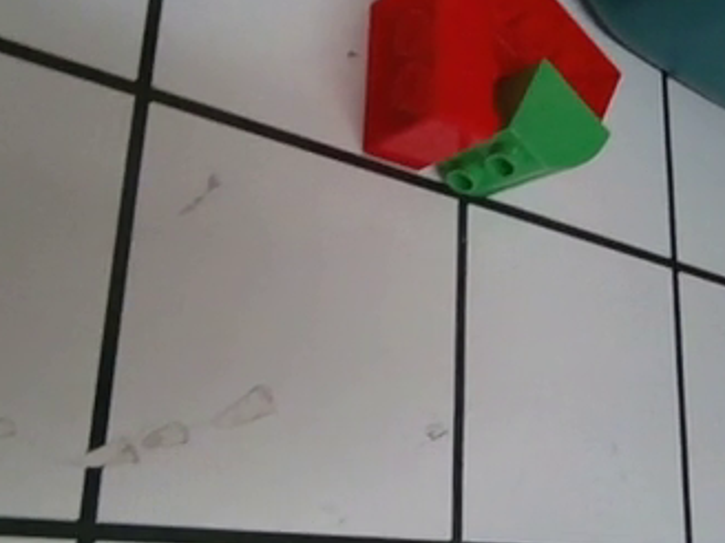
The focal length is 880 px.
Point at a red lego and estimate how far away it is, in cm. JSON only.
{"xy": [432, 67], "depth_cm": 22.2}
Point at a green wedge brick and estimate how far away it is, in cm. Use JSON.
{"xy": [551, 133], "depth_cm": 23.8}
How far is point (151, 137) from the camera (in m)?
0.205
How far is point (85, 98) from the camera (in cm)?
19.8
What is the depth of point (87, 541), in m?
0.178
